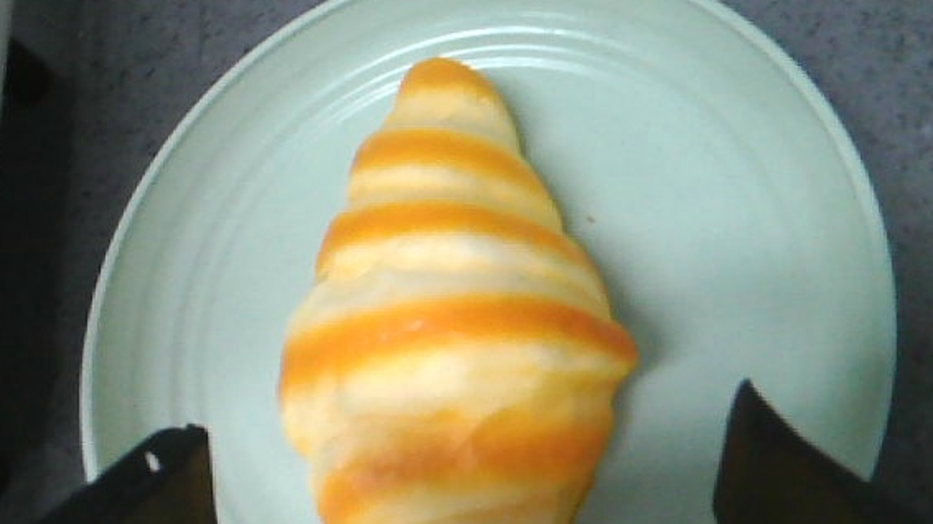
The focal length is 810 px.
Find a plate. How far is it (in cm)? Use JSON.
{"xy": [701, 167], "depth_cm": 20.8}
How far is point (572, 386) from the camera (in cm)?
16.6
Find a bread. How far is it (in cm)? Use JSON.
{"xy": [459, 356], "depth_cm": 16.2}
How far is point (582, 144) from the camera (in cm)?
22.3
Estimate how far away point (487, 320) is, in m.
0.163
